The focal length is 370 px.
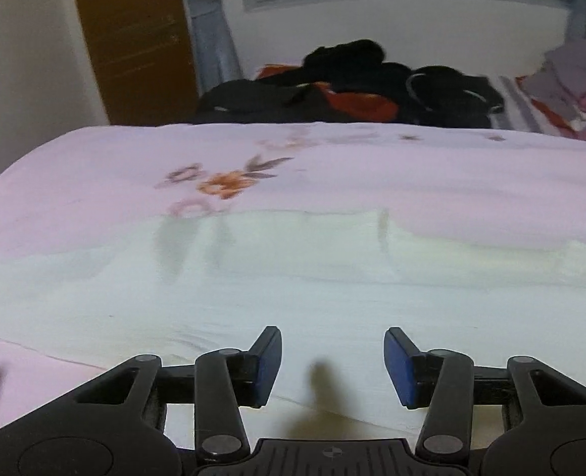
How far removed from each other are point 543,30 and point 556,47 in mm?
109

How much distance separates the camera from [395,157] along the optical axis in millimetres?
359

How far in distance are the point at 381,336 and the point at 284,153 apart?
0.829ft

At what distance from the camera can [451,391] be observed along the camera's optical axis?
0.071 metres

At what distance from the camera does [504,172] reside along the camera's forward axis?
1.030 ft

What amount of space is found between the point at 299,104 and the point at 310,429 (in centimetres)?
100.3

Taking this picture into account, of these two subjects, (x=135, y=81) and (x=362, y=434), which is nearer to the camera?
(x=362, y=434)

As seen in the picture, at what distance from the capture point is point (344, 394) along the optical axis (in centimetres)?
18.5

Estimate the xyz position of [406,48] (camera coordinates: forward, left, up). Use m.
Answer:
(1.543, -0.514, 0.892)

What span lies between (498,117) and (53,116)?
236.7cm

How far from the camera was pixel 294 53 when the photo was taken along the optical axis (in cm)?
170.7

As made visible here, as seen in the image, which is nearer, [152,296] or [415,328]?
[415,328]

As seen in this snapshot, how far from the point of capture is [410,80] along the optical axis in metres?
1.045

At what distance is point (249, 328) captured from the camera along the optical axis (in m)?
0.230

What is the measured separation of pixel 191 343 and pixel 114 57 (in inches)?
91.01

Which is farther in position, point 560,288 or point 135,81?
point 135,81

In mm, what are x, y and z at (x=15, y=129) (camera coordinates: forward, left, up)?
(1648, 1603, 616)

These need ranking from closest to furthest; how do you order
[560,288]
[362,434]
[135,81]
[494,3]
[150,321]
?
[362,434], [560,288], [150,321], [494,3], [135,81]

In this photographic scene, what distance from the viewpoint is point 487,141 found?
371 mm

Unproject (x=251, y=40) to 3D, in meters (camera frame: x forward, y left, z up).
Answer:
(1.716, 0.227, 1.002)

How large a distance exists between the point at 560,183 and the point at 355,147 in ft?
0.705

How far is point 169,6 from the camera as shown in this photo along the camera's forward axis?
65.52 inches

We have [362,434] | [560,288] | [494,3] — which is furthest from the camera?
[494,3]
